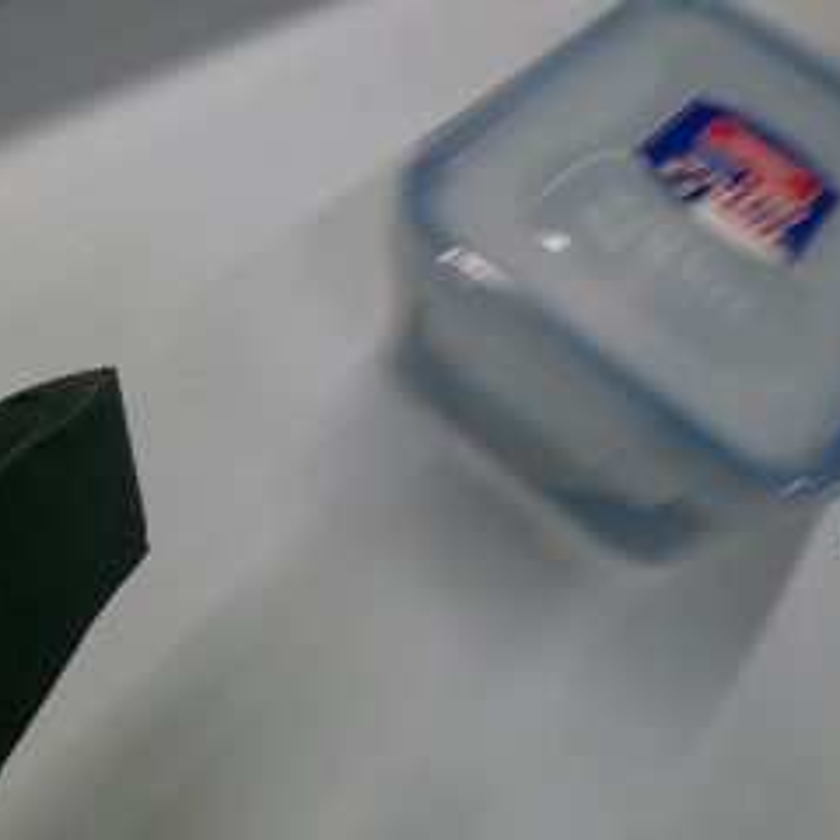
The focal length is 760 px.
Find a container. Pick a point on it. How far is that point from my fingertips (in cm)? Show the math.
Where the fingertips would meet: at (512, 434), depth ≈ 11.2 cm
Container: at (684, 218), depth ≈ 14.1 cm
Forward = object depth − fingertip depth = 14.1 − 11.2 = 2.9 cm
Right of the fingertips ≈ 3.5 cm
Down from the fingertips ≈ -4.0 cm
Distance = √(forward² + right² + down²) = √(2.9² + 3.5² + (-4.0)²) = 6.1 cm
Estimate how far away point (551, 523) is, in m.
0.159
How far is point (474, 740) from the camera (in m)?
0.134
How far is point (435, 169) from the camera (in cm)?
13.2
